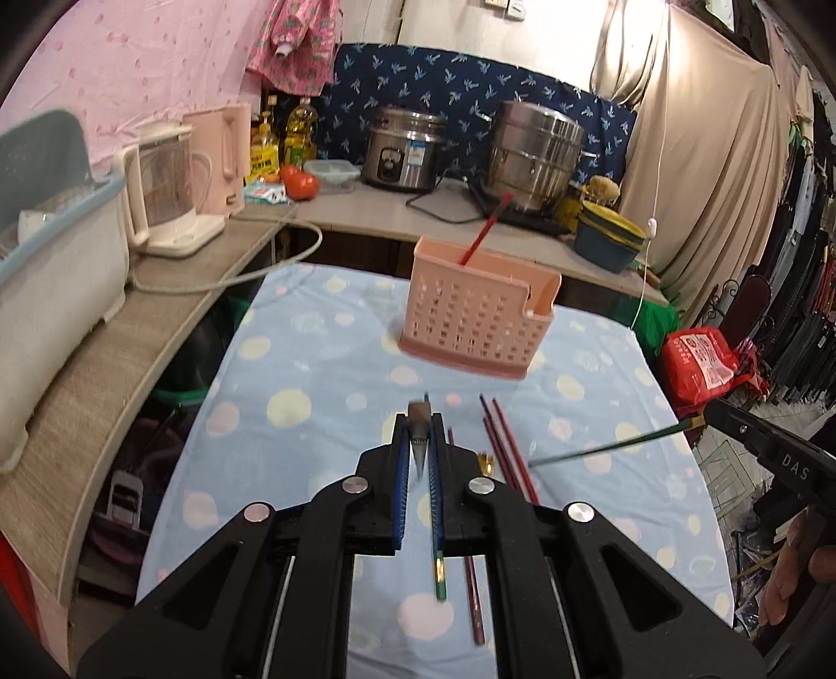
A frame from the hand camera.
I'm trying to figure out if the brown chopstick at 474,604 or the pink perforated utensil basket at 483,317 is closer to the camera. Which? The brown chopstick is nearer.
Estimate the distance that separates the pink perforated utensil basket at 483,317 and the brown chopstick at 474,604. Around 32cm.
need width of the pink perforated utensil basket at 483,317 Something like 18cm.
